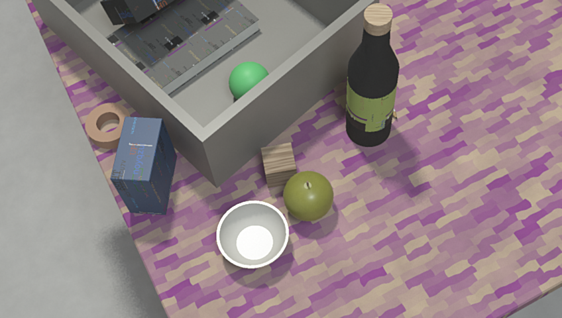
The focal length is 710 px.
which of the point at (406, 93) and the box at (144, 165) does the camera see from farther away
Reply in plain English. Given the point at (406, 93) and the box at (144, 165), the farther one from the lens is the point at (406, 93).
So is the ball at (246, 77) further from the camera than 50 inches, would you say? No.
Can you tell how far the block at (278, 164) is from the camera? In inches, please. Reply in plain English. From the lens, the block at (278, 164) is about 35.1 inches away.
Where along the depth axis is the bowl at (252, 234), counting from the camera? In inches, please. Reply in plain English. The depth of the bowl at (252, 234) is 34.9 inches.
Find the depth of the point at (281, 155). In inches, please. Reply in plain English. The point at (281, 155) has a depth from the camera of 35.4 inches.
From the camera, how far is the point at (92, 106)? In inches, please. Reply in plain English. The point at (92, 106) appears at a camera distance of 39.4 inches.
